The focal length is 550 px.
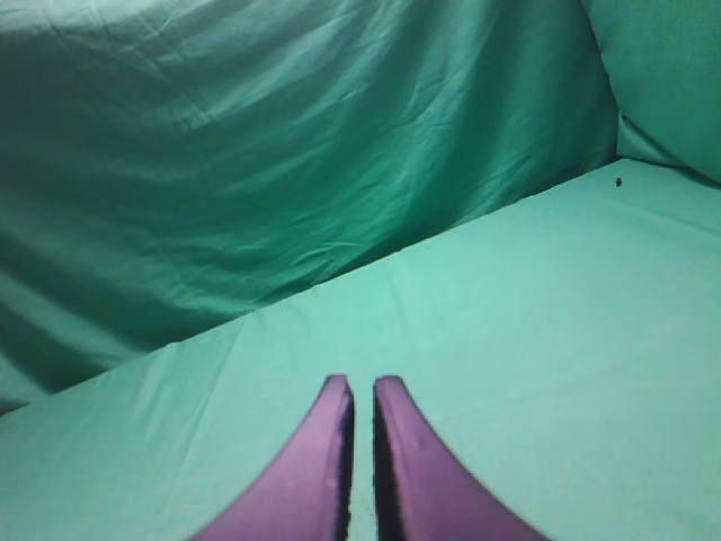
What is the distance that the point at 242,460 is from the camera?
47.0 centimetres

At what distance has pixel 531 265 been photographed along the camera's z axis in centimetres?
54.3

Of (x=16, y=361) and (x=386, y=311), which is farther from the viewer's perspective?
(x=16, y=361)

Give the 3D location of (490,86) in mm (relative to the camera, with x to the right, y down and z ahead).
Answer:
(157, -203, 684)

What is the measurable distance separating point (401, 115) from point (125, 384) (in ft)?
1.668

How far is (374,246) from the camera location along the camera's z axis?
0.760 m

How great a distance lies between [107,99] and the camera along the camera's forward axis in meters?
0.689

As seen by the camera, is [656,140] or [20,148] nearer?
[656,140]

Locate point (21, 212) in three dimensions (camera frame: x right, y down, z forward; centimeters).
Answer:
(-45.8, -5.1, 75.0)

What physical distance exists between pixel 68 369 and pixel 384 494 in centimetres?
87.6

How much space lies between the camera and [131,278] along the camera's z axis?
2.589 feet

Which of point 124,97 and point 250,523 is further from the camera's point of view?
point 124,97

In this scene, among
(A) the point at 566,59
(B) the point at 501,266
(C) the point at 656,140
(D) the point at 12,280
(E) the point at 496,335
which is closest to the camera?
(E) the point at 496,335

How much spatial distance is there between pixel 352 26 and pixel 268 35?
101mm

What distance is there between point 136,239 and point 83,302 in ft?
0.431

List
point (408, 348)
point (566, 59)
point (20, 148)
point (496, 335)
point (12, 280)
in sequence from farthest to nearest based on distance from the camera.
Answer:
point (12, 280), point (20, 148), point (566, 59), point (408, 348), point (496, 335)

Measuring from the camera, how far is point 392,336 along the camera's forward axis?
0.540 m

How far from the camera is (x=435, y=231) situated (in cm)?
74.7

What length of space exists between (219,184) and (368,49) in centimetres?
26.1

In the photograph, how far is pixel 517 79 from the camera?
0.681 meters

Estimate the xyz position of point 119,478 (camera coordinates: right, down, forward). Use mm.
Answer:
(-233, 219, 536)

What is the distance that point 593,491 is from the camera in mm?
303

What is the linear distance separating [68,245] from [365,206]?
0.414 meters
